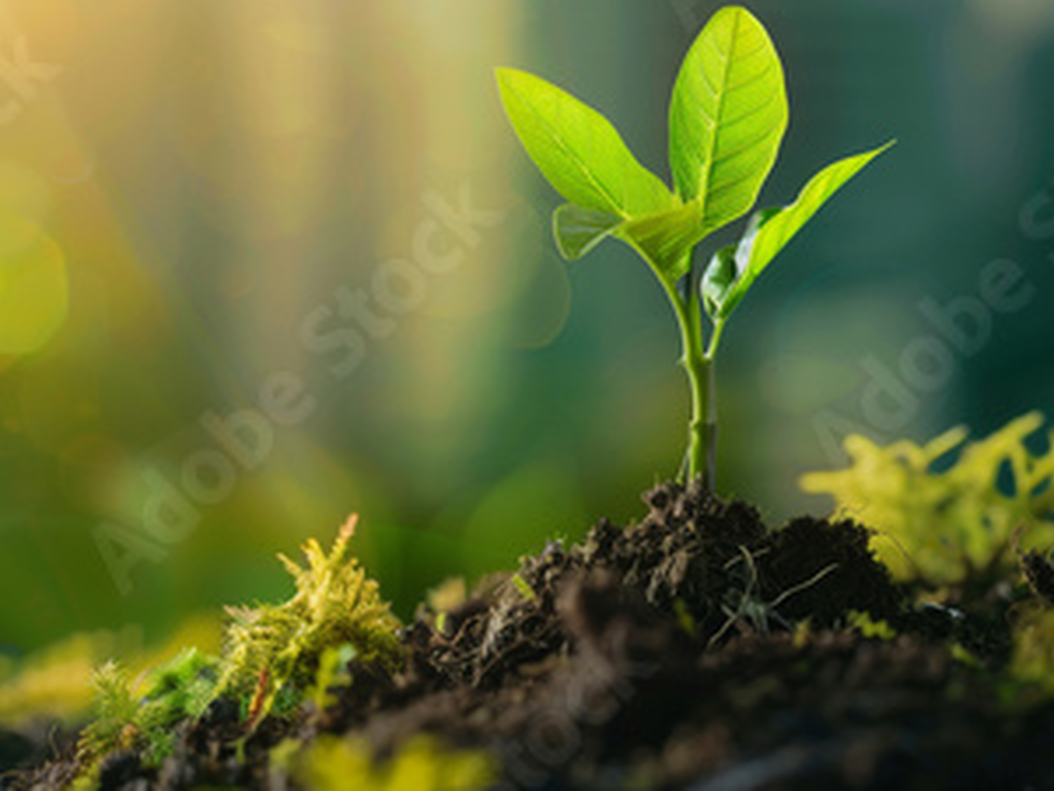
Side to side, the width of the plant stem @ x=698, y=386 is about 4 millimetres.
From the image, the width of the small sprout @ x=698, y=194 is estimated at 60 millimetres.
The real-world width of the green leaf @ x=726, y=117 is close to 20 millimetres.
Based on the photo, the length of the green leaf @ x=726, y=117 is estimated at 40 millimetres.
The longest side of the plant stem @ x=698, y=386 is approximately 38 millimetres.
